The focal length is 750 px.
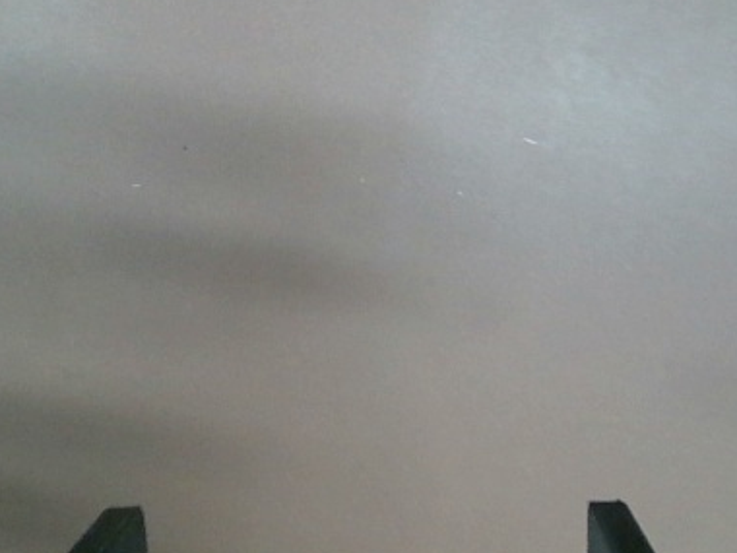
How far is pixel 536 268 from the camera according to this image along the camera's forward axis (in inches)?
18.30

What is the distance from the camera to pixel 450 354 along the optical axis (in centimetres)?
48.1

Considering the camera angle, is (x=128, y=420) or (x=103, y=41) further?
(x=128, y=420)

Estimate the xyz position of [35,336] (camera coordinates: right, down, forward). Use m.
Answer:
(-0.213, 0.038, 0.499)

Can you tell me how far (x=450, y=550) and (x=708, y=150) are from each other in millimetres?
310

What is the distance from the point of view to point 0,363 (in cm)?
50.5

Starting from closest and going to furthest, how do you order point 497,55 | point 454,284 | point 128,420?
point 497,55
point 454,284
point 128,420

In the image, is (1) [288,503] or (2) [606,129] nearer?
(2) [606,129]

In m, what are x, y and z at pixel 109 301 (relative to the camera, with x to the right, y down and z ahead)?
(-0.164, 0.015, 0.490)

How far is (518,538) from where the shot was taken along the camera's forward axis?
50.7 cm

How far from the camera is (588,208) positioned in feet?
1.490

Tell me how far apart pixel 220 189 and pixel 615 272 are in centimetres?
25.2

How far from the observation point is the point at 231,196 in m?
0.469

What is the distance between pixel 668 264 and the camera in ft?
1.503

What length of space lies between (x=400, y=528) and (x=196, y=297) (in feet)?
0.672

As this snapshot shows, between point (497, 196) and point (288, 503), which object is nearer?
point (497, 196)

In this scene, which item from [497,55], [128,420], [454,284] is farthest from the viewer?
[128,420]

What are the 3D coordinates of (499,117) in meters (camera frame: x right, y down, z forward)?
(0.079, -0.096, 0.446)

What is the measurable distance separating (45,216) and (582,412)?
0.363 meters

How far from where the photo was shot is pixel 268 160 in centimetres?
46.2

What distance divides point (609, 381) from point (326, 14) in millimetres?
289

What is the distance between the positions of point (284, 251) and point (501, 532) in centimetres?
23.8

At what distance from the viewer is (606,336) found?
0.471 meters
